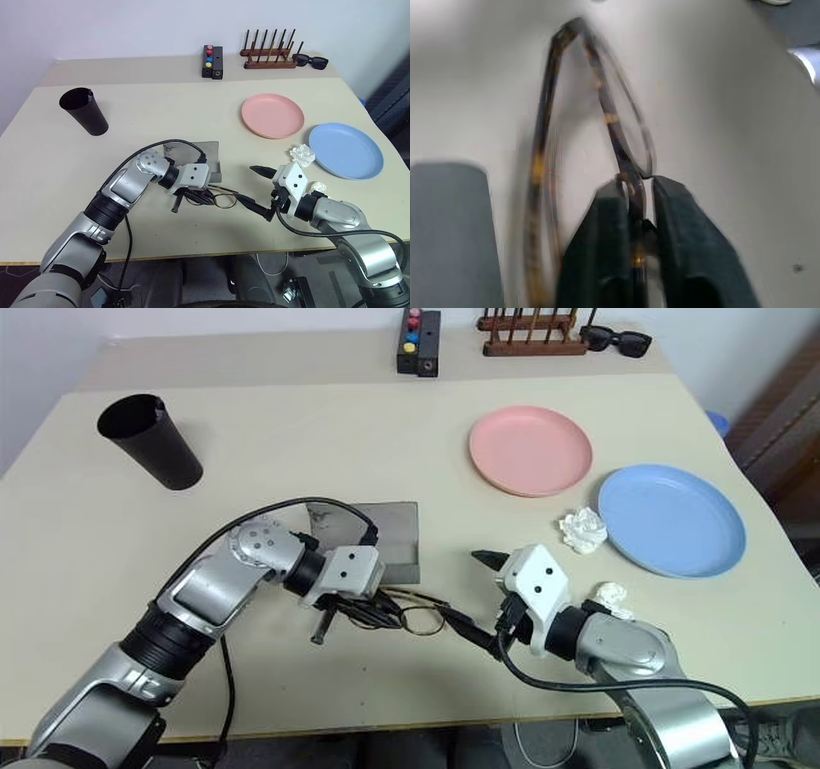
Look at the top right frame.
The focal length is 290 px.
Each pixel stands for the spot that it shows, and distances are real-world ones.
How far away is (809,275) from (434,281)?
123 millimetres

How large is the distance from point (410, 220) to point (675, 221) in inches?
2.84

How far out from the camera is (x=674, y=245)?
2.54 inches

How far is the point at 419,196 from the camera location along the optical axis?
82 millimetres

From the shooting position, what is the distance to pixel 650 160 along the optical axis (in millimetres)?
126

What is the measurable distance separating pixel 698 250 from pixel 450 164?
0.262ft

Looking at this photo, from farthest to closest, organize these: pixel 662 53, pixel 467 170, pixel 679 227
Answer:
pixel 662 53 → pixel 467 170 → pixel 679 227

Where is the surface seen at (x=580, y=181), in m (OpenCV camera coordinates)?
(-0.015, 0.012, 0.121)

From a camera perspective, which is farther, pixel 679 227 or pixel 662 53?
pixel 662 53

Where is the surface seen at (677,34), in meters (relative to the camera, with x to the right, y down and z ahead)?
(0.035, -0.066, 0.163)

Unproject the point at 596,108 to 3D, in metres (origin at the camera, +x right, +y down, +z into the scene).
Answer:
(-0.009, -0.021, 0.137)

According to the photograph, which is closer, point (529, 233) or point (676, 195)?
point (676, 195)

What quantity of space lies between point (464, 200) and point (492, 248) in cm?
1.7

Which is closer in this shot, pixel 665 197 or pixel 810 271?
pixel 665 197

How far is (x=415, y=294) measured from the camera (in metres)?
0.072

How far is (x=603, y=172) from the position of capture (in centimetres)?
12.3

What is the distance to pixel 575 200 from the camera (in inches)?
4.63

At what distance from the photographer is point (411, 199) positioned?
0.265 feet

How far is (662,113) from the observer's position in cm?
13.7

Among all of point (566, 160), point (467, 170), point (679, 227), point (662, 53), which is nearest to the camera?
point (679, 227)

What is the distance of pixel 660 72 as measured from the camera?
150 millimetres

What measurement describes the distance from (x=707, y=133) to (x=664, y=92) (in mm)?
29
